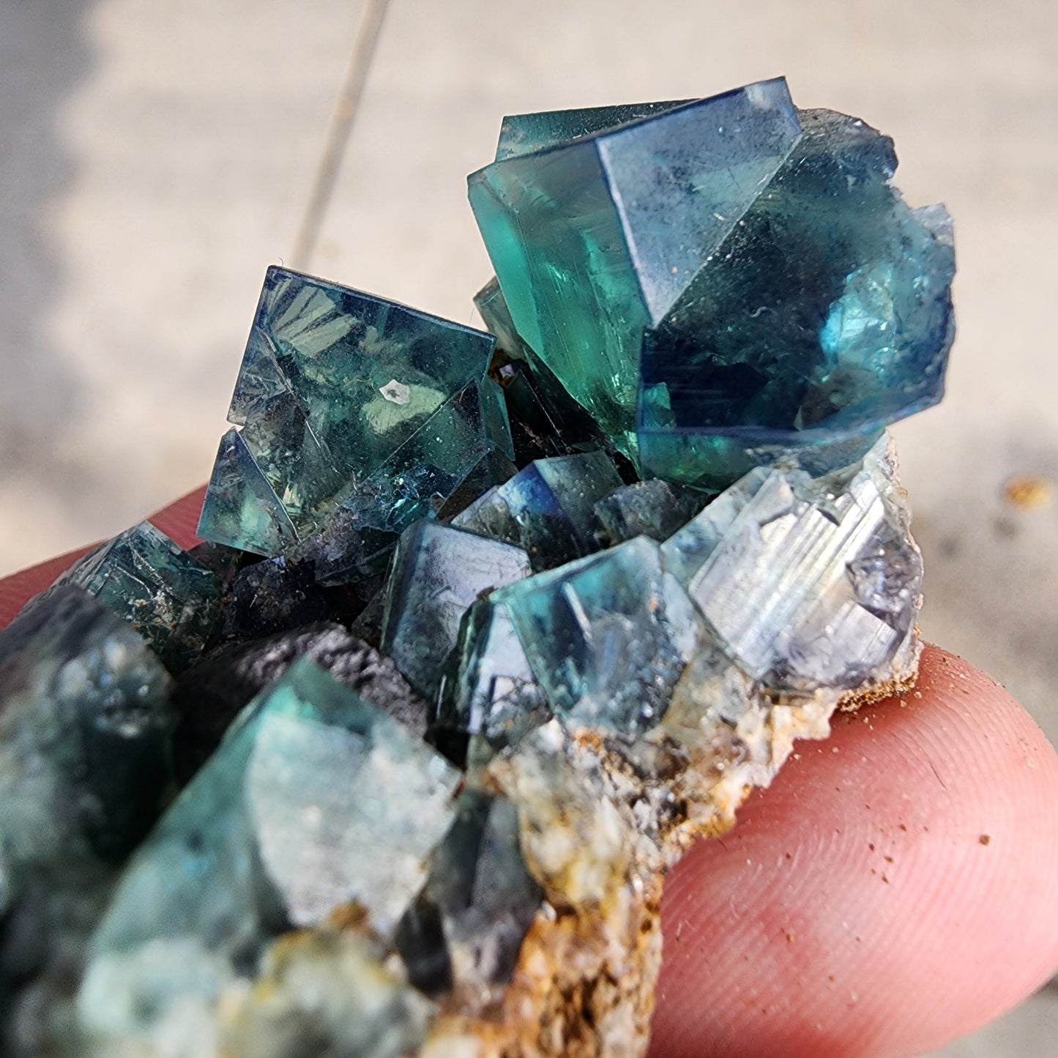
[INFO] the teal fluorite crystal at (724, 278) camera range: 2 in
